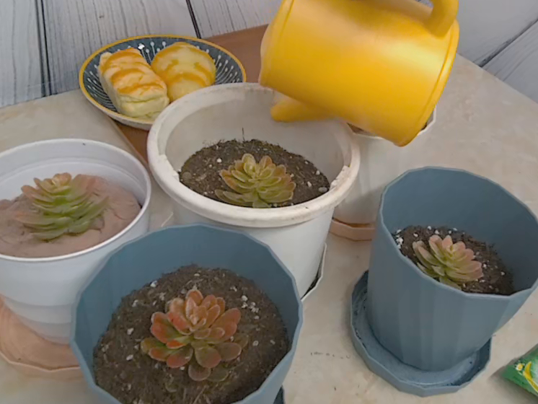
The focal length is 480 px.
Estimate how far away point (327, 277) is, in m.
0.480
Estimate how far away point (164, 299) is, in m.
0.328
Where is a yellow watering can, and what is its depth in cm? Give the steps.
Location: (359, 59)
Edges: (278, 10), (445, 83)
Size in the image = sqrt((445 - 278)^2 + (83 - 10)^2) = 182 px
Physical size: about 11.9 cm
Depth = focal length * physical size / size in the image = 480 * 11.9 / 182 = 31.4 cm
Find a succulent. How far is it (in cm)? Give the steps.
Location: (254, 181)
Edges: (220, 175), (294, 187)
Size in the image = sqrt((294 - 220)^2 + (187 - 175)^2) = 75 px
Physical size: about 6.0 cm
Depth = focal length * physical size / size in the image = 480 * 6.0 / 75 = 38.4 cm
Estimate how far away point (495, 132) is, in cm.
70.2
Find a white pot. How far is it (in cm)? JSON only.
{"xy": [301, 240], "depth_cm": 36.4}
